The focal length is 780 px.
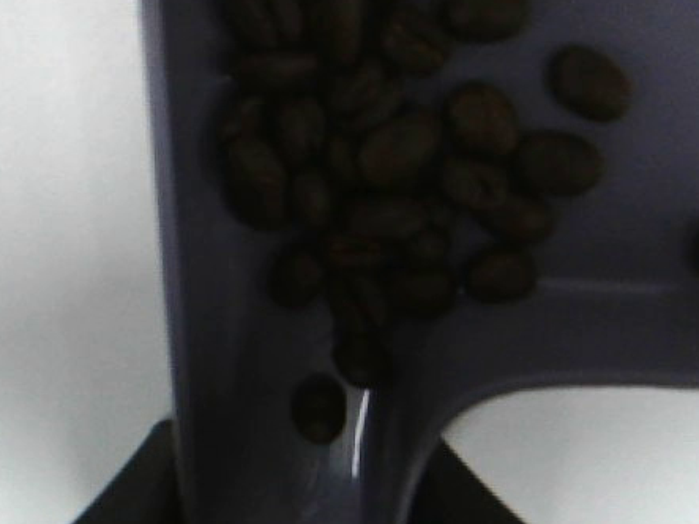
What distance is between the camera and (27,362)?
12.2cm

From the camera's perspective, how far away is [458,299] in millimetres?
132

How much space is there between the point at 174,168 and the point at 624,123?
2.76 inches

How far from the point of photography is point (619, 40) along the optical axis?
0.397 feet

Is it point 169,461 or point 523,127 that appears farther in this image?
point 523,127

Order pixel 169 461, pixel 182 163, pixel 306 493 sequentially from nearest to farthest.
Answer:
pixel 169 461, pixel 182 163, pixel 306 493

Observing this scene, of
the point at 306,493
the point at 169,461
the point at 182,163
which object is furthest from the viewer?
the point at 306,493

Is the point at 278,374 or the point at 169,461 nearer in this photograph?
the point at 169,461

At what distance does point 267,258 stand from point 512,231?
0.039m

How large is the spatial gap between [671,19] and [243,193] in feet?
0.225

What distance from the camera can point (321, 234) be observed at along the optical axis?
12.6 centimetres

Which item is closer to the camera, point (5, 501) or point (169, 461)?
point (169, 461)

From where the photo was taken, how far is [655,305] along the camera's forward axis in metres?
0.135

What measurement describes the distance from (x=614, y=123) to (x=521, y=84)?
0.016 metres

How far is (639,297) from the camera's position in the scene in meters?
0.135

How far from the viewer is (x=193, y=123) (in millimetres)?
118

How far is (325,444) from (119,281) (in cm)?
4.8

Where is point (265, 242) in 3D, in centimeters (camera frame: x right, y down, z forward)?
(-1.4, -0.3, 12.6)

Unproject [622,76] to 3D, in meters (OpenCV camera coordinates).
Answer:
(0.040, -0.028, 0.121)

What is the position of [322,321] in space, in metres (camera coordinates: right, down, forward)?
(-0.005, 0.010, 0.132)

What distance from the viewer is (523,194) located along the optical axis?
4.96 inches

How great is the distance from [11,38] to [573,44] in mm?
80

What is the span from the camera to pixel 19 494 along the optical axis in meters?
0.133
